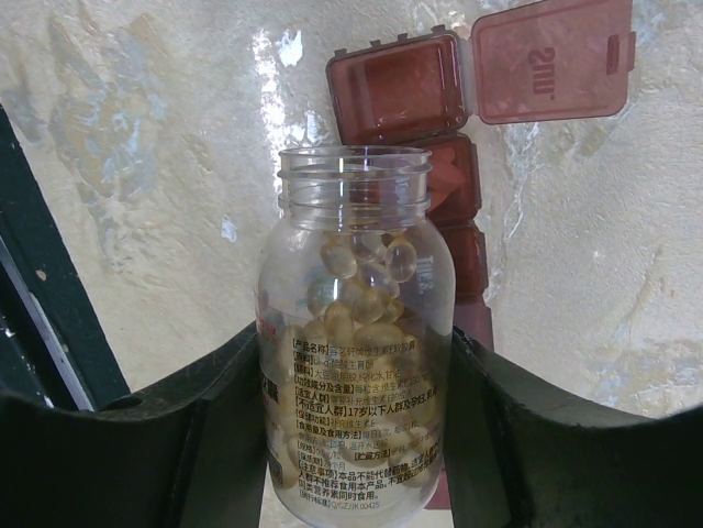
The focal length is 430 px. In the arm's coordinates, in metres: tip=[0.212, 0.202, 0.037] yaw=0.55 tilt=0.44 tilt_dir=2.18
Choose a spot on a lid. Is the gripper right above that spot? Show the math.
Lid: at (549, 61)
Spot straight below the gripper: (356, 322)
Gap right in the image ≈ 0.047 m
Gap up in the image ≈ 0.081 m
Image right, in the arm's axes = (cos(yaw), sin(yaw)) = (cos(0.55), sin(0.55)) = (0.853, 0.523)
Image up, in the arm's axes = (-sin(yaw), cos(yaw)) = (-0.523, 0.853)
Move = gap right * image right + gap up * image up = 0.047 * (0.853, 0.523) + 0.081 * (-0.523, 0.853) = (-0.002, 0.094) m
Target = tip + move = (0.212, 0.202) + (-0.002, 0.094) = (0.210, 0.296) m
Distance to move = sqrt((-0.002)^2 + 0.094^2) = 0.094 m
Lined up (within 0.02 m)? 0.094 >= 0.02, so no
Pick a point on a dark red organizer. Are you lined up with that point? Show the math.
Dark red organizer: at (467, 253)
Spot straight below the gripper: (356, 322)
Gap right in the image ≈ 0.036 m
Gap up in the image ≈ 0.025 m
Image right, in the arm's axes = (cos(yaw), sin(yaw)) = (cos(0.55), sin(0.55)) = (0.853, 0.523)
Image up, in the arm's axes = (-sin(yaw), cos(yaw)) = (-0.523, 0.853)
Move = gap right * image right + gap up * image up = 0.036 * (0.853, 0.523) + 0.025 * (-0.523, 0.853) = (0.018, 0.040) m
Target = tip + move = (0.212, 0.202) + (0.018, 0.040) = (0.230, 0.242) m
Distance to move = sqrt(0.018^2 + 0.040^2) = 0.044 m
Lined up (within 0.02 m)? 0.044 >= 0.02, so no
